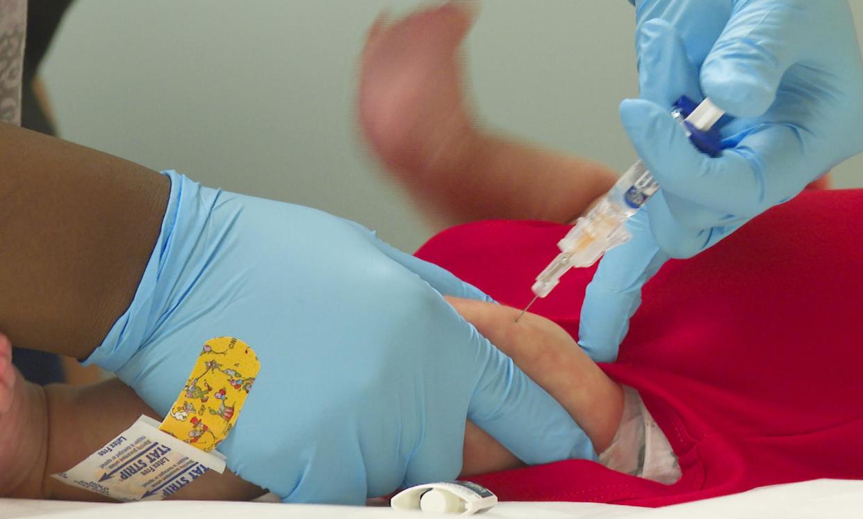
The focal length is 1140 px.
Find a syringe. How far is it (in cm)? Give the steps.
Pixel: (624, 201)
Edge pixels: (515, 318), (716, 106)
Apparent size = sqrt((716 - 515)^2 + (318 - 106)^2) = 292 px
Actual size: about 11.4 cm
Distance from the camera = focal length * actual size / apparent size = 1140 * 11.4 / 292 = 44.5 cm
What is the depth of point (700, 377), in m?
0.503
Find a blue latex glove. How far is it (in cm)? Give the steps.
Pixel: (326, 351)
Edge pixels: (146, 268), (592, 455)
Apparent size = sqrt((592 - 146)^2 + (455 - 268)^2) = 484 px
Actual size: about 18.8 cm
Distance from the camera = focal length * actual size / apparent size = 1140 * 18.8 / 484 = 44.3 cm
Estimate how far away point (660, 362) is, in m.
0.512
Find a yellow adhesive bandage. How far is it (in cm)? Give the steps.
Pixel: (213, 394)
Edge pixels: (185, 442), (242, 341)
Apparent size = sqrt((242 - 185)^2 + (442 - 341)^2) = 116 px
Actual size: about 4.4 cm
Distance from the camera = focal length * actual size / apparent size = 1140 * 4.4 / 116 = 43.2 cm
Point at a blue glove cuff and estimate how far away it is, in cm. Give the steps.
Pixel: (157, 272)
Edge pixels: (110, 371), (199, 184)
Apparent size = sqrt((199 - 110)^2 + (371 - 184)^2) = 207 px
Actual size: about 8.0 cm
Distance from the camera = focal length * actual size / apparent size = 1140 * 8.0 / 207 = 44.1 cm
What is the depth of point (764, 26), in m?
0.420
